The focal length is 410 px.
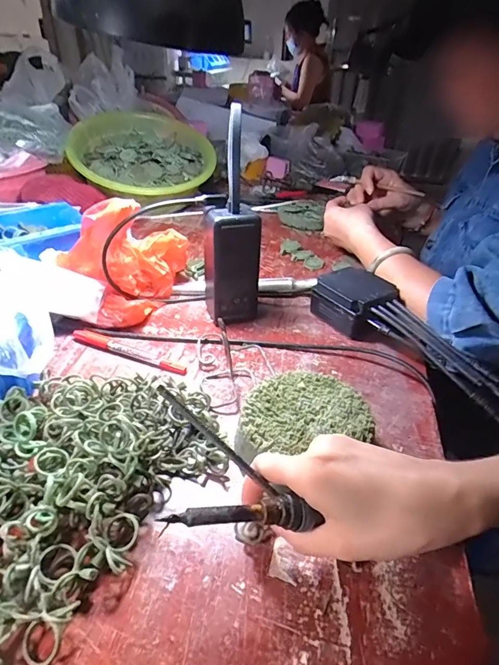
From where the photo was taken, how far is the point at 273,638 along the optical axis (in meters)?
0.23

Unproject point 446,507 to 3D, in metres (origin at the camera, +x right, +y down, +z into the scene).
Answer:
(0.102, 0.091, 0.212)

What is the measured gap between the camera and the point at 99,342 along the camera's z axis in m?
0.44

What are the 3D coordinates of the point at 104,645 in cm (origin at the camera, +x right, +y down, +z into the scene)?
(-7.9, 17.2, 22.4)

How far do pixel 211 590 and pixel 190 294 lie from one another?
14.72 inches

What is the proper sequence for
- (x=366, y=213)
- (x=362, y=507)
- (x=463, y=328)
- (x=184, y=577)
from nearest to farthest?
(x=362, y=507), (x=184, y=577), (x=463, y=328), (x=366, y=213)

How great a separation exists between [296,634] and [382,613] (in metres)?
0.05

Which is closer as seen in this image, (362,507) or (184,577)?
(362,507)

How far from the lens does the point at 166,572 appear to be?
0.26 metres

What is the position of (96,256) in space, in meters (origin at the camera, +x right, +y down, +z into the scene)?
(-0.178, -0.088, 0.473)

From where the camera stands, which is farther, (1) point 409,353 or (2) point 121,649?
(1) point 409,353

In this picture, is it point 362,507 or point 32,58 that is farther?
point 32,58

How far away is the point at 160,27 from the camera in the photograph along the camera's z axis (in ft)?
0.94

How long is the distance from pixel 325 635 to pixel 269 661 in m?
0.04

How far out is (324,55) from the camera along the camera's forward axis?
2.44m

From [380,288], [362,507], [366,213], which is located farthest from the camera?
[366,213]

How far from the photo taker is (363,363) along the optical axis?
43.9cm

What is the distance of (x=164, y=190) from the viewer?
710mm

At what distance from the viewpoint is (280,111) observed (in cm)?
114.9

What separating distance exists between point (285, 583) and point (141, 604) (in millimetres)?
87

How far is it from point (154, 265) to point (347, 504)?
375 millimetres

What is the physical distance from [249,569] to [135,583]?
71 mm

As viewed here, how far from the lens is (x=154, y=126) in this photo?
2.715ft
